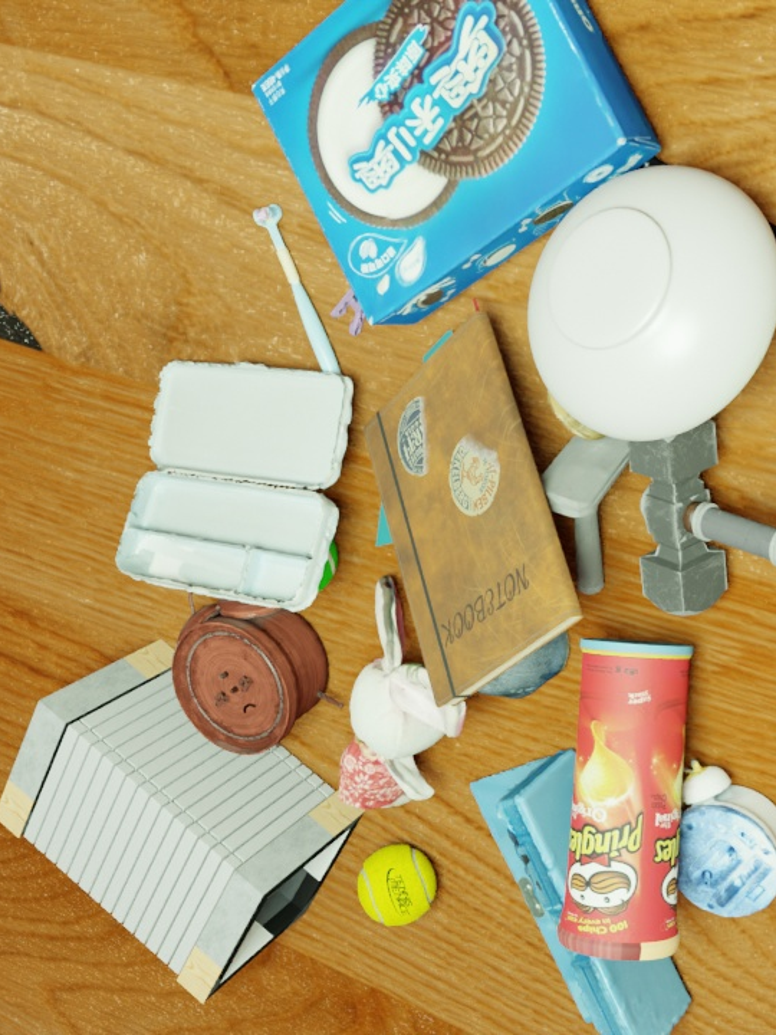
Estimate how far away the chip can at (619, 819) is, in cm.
93.4
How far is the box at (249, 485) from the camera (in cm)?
103.9
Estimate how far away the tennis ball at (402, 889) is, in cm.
110.8
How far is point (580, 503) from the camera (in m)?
0.92
